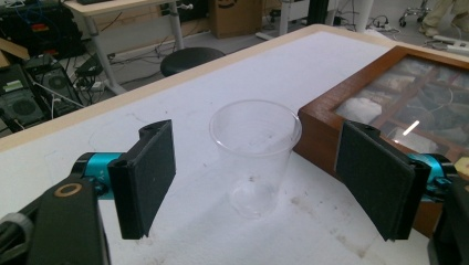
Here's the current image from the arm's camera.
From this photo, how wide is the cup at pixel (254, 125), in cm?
5.5 centimeters
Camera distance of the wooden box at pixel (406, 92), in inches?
11.6 inches
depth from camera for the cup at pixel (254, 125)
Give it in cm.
21.6 centimeters
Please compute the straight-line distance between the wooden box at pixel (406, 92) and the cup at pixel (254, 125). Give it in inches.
8.4 inches
